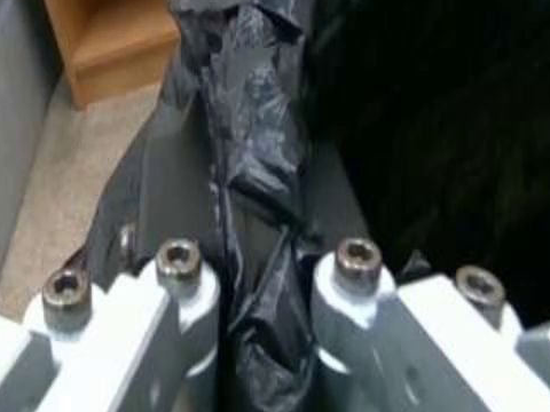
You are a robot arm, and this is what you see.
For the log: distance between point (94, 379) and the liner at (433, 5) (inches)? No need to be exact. 5 in
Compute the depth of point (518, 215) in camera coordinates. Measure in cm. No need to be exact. 22 cm
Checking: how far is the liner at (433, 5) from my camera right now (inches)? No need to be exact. 7 in
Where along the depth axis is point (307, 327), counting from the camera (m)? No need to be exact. 0.10 m
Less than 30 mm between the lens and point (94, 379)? no
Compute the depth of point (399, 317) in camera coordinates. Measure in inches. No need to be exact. 3 in
